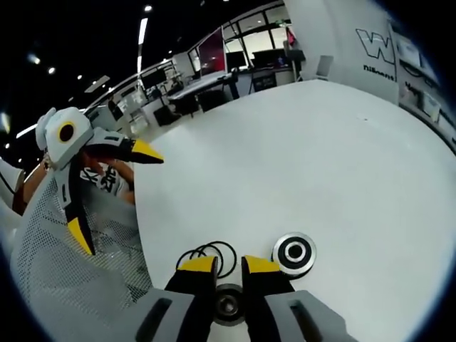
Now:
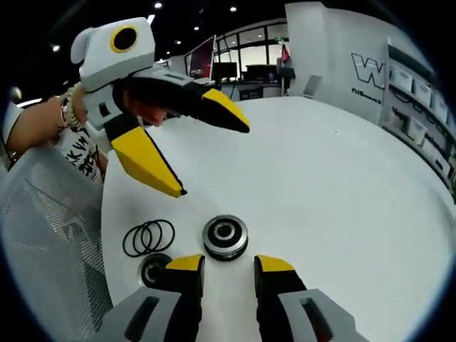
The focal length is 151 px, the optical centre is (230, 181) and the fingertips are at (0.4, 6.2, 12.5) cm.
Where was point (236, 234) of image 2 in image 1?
[306, 254]
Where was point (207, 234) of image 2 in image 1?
[277, 254]
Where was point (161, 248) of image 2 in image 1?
[223, 274]
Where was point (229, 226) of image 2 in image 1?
[299, 246]
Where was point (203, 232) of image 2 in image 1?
[272, 251]
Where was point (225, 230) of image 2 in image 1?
[296, 251]
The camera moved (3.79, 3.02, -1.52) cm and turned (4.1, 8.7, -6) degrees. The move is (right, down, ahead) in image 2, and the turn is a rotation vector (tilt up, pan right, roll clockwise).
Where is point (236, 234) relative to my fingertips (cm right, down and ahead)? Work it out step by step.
Match in image 1: (306, 254)
Lens distortion: too large to triangulate
Estimated depth ~ 13.1 cm
Right of the camera = (x - centre x) * depth / focal length = (236 - 230) * 13.1 / 151 = 0.5 cm
Down from the camera = (y - centre y) * depth / focal length = (234 - 181) * 13.1 / 151 = 4.6 cm
Offset = (right, down, depth) - fingertips = (0.5, 4.6, 13.1) - (0.4, 6.2, 12.5) = (0.1, -1.6, 0.6) cm
Is that point where the fingertips would close? maybe
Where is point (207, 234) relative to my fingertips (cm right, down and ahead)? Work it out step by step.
Match in image 1: (277, 254)
Lens distortion: too large to triangulate
Estimated depth ~ 13.2 cm
Right of the camera ~ -2.1 cm
Down from the camera ~ 4.9 cm
Offset = (right, down, depth) - fingertips = (-2.1, 4.9, 13.2) - (0.4, 6.2, 12.5) = (-2.5, -1.3, 0.7) cm
Is that point where the fingertips would close? maybe
